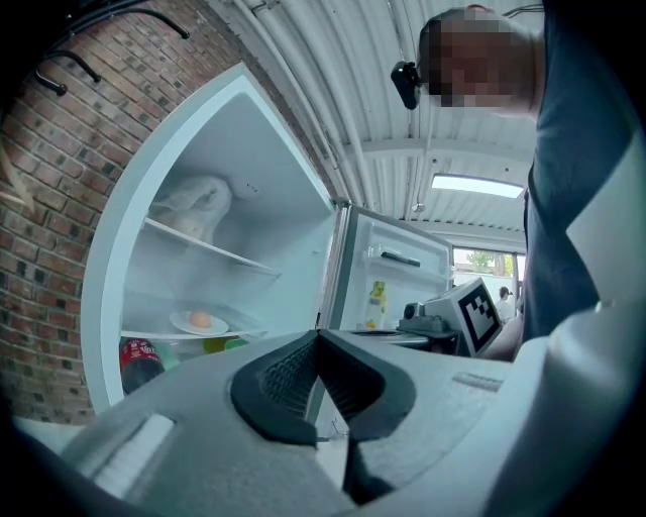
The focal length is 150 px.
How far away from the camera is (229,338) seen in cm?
42.6

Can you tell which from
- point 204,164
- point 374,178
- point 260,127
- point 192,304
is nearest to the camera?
point 260,127

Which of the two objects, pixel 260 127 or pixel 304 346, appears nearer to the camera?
pixel 304 346

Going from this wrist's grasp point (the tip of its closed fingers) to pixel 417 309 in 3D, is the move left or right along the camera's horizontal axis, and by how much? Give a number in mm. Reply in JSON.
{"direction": "right", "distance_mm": 109}

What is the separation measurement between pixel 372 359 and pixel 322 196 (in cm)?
43.2

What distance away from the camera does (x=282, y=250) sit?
0.542 meters

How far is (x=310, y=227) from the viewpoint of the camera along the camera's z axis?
52.7cm

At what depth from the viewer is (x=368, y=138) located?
1574 millimetres

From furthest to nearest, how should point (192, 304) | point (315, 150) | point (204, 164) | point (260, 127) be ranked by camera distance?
point (315, 150) → point (192, 304) → point (204, 164) → point (260, 127)

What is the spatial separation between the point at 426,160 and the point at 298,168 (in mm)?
1924

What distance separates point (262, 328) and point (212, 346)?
0.672ft

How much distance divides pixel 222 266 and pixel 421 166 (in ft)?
8.051

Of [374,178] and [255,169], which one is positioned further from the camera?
[374,178]

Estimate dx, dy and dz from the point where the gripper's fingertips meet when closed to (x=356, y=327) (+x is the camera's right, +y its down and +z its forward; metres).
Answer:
(0.085, 0.142, 0.279)

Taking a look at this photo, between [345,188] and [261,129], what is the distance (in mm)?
2033

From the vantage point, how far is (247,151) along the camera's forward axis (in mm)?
276

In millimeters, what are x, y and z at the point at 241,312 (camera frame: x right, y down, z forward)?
(-316, 220, 533)

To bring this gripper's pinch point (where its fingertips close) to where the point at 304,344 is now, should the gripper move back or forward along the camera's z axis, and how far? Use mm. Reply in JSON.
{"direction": "back", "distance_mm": 24}

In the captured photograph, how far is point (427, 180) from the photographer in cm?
192.7

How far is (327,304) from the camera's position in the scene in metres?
0.429

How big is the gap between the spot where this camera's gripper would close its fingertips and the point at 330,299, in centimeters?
32.8

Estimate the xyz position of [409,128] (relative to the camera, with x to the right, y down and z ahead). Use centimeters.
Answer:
(98.2, -145.4, 129.1)

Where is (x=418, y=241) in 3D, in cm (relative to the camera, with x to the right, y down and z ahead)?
(34.6, -5.2, 49.9)

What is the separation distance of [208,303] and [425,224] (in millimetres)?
3780

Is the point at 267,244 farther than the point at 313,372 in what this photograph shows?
Yes

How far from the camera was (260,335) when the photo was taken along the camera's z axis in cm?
46.9

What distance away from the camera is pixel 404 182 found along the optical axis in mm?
2137
